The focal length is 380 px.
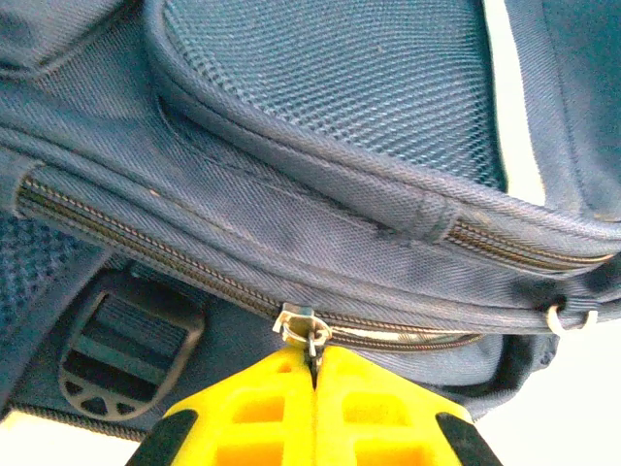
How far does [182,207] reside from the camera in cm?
8.9

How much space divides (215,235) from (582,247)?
3.88 inches

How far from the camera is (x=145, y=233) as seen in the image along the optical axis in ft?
0.29

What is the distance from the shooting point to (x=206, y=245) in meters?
0.09

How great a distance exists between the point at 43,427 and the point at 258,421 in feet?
0.33

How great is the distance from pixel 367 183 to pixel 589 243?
66mm

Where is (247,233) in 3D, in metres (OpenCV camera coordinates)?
(-0.015, 0.000, 0.093)

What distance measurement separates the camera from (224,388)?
0.07m

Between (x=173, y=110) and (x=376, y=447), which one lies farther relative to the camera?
(x=173, y=110)

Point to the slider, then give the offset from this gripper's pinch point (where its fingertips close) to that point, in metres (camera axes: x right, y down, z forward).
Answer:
(297, 319), offset (-0.005, -0.012, 0.002)

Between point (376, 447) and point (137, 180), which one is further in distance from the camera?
point (137, 180)

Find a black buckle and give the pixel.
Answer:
(126, 348)

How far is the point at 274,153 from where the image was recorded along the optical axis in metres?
0.09

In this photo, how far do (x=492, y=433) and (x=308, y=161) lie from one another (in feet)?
0.74

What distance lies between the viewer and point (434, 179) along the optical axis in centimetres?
9.0

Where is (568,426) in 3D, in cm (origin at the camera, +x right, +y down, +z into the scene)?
(18.8, 14.2, 27.3)

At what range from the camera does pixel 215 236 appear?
0.297ft

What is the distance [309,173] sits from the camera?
0.300ft
